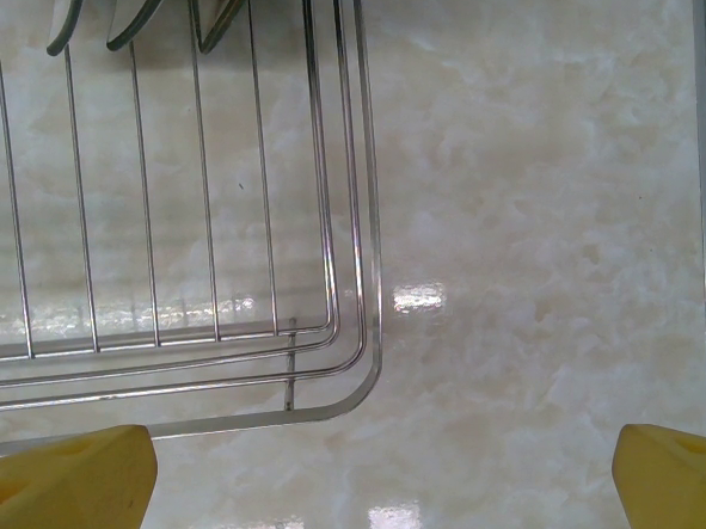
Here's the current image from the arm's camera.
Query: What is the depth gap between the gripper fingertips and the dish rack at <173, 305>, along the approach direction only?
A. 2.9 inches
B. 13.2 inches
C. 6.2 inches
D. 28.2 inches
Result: C.
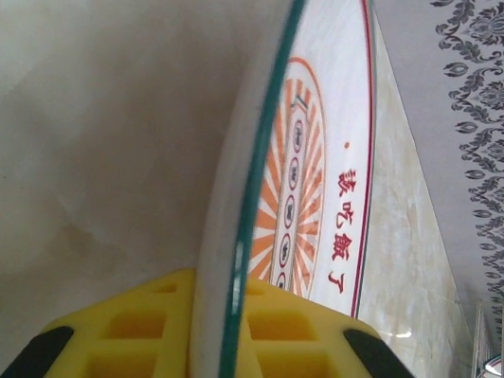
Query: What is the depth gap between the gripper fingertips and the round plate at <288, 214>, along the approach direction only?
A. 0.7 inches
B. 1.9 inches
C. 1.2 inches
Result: B.
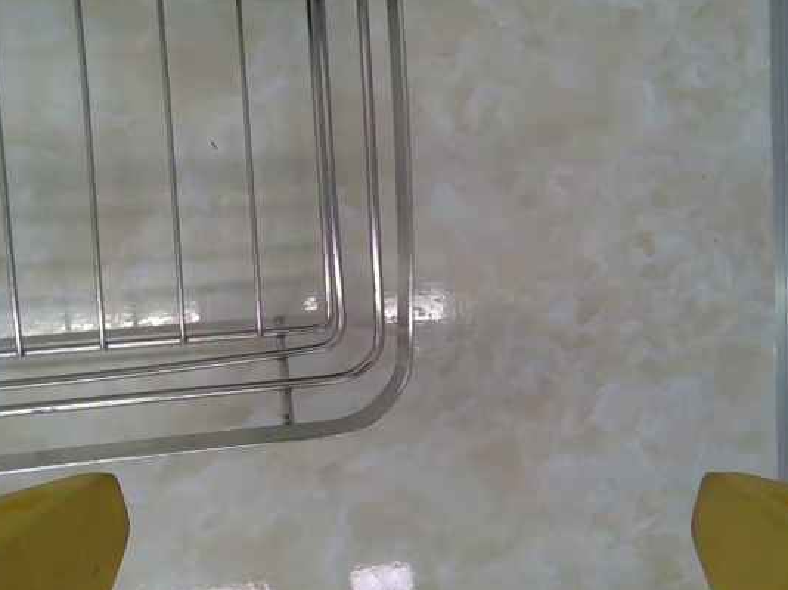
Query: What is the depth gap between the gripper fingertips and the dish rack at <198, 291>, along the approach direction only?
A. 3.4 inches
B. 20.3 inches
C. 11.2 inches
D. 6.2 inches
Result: D.
